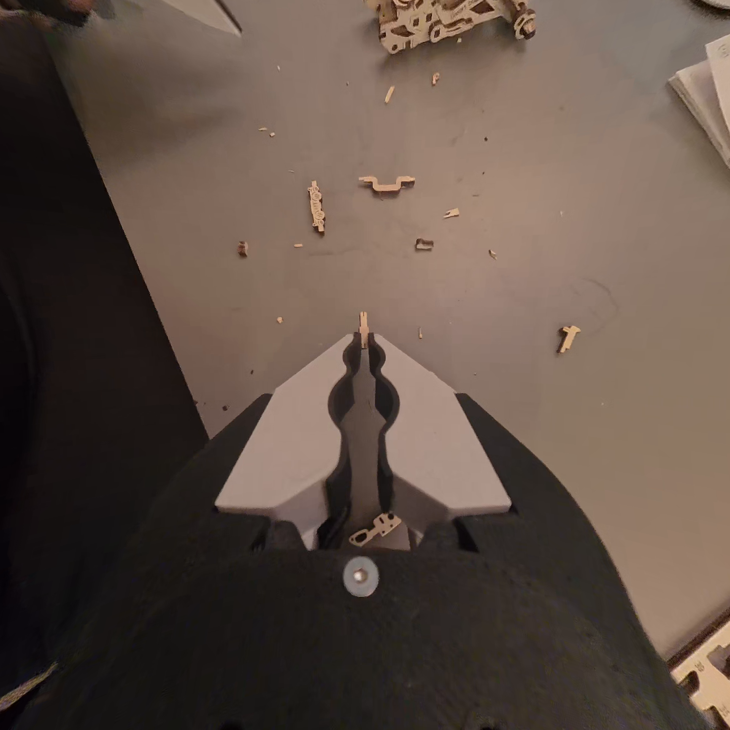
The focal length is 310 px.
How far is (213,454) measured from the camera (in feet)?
0.244

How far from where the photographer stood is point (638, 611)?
0.471ft

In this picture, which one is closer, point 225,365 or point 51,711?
point 51,711

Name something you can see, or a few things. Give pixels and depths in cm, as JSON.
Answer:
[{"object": "stepped bracket", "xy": [387, 189], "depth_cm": 17.7}, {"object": "flat engraved strip", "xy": [317, 208], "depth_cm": 17.6}, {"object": "small wooden peg", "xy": [363, 321], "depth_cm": 16.6}]

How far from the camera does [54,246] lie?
179mm

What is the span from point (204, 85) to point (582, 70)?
239 mm

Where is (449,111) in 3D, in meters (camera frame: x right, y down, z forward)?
(0.052, -0.157, 0.190)

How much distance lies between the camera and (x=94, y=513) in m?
0.155

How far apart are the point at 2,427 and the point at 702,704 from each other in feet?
1.153

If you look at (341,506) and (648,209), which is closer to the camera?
(341,506)

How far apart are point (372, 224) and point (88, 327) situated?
170mm

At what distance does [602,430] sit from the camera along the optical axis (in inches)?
6.20

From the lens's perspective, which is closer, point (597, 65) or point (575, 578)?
point (575, 578)

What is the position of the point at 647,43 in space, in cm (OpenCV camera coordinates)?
(18.0, -20.4, 19.5)

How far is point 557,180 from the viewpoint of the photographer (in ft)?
0.594

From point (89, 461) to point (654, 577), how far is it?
0.286 m

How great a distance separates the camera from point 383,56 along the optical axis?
0.647 feet

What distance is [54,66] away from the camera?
20.1 centimetres
